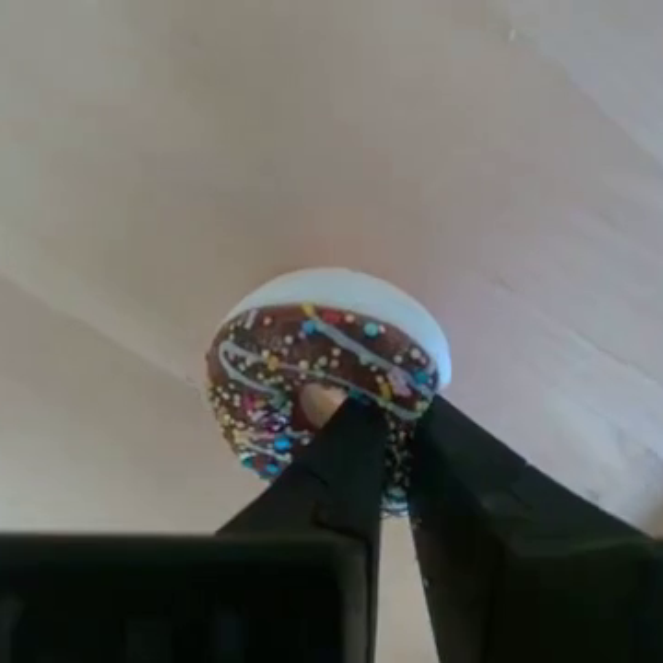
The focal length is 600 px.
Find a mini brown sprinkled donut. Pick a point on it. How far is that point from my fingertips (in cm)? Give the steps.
Where the fingertips would meet: at (391, 428), depth: about 10.9 cm
Mini brown sprinkled donut: at (330, 330), depth: about 10.1 cm
Ahead = object depth - fingertip depth = 10.1 - 10.9 = -0.8 cm
Right of the fingertips: about -1.1 cm
Down from the fingertips: about -1.8 cm
Straight-line distance = sqrt(ahead^2 + right^2 + down^2) = sqrt((-0.8)^2 + (-1.1)^2 + (-1.8)^2) = 2.3 cm
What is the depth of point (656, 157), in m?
0.117
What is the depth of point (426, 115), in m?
0.111
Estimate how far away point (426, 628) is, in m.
0.157
